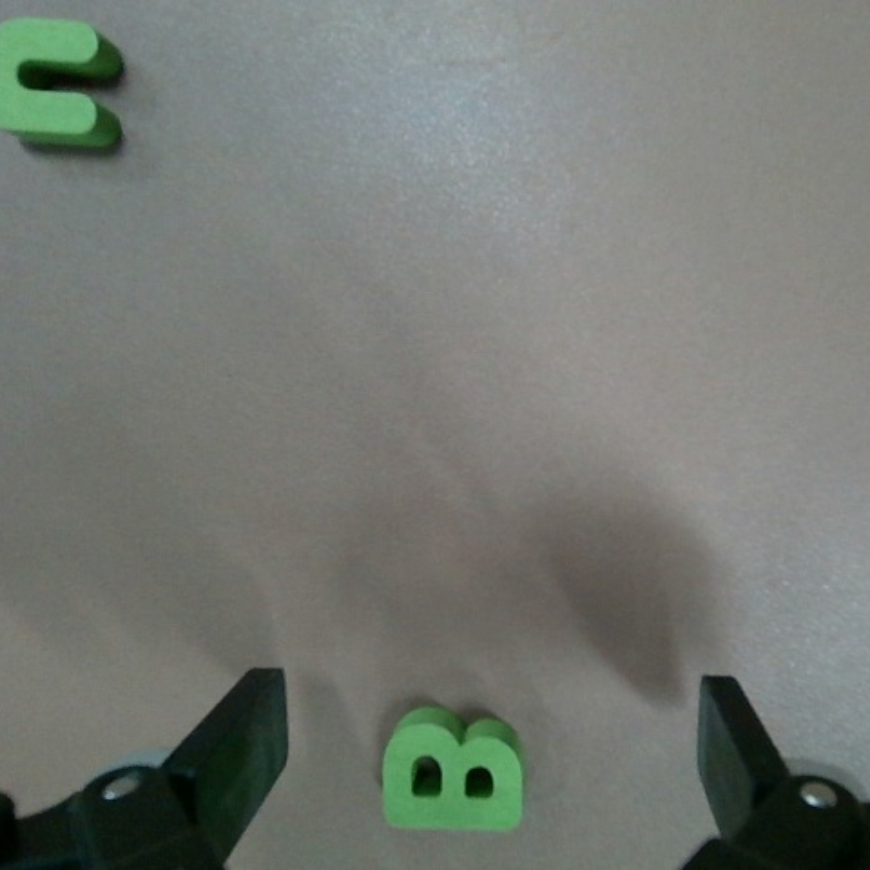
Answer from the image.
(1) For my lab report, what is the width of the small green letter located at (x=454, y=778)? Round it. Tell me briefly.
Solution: About 0.03 m, judging by the image.
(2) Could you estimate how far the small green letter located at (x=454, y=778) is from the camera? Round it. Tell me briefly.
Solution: I'd estimate 0.16 m.
